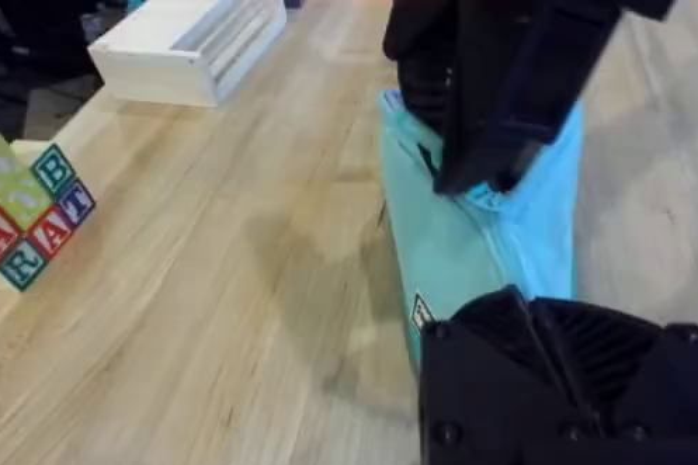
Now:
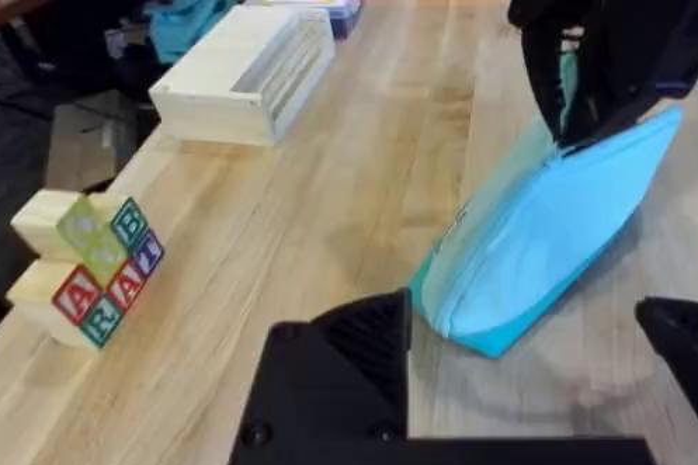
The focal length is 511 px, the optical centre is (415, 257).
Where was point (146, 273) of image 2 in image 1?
[75, 222]
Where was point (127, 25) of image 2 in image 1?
[103, 10]
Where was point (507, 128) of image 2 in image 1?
hidden
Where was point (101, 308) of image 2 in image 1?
[22, 251]
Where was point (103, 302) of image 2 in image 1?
[23, 245]
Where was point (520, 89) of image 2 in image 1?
hidden
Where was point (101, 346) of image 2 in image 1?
[23, 289]
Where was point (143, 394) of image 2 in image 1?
[61, 334]
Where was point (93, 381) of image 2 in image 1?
[11, 322]
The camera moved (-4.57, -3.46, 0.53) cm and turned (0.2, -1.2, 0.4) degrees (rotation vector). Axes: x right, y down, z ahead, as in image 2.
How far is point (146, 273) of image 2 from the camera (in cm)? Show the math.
Same point in image 1: (75, 222)
Lens distortion: small
Corrected for the turn = (75, 222) rotated by (-0.2, 1.2, -0.4) degrees = (90, 227)
Parallax in x = 90 - 146 = -56 px
Pixels from centre = 90 - 415 = -325 px
Depth = (focal length * move right - pixels from centre * move ahead) / parallax = (511 * (-4.57) - (-325) * 0.53) / (-56) = (-2335.27 - (-172.25)) / (-56) = -2163.02 / (-56) = 38.6 cm
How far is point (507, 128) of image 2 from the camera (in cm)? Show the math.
Same point in image 1: hidden, so can't triangulate
Depth by eye ~ 48.5 cm
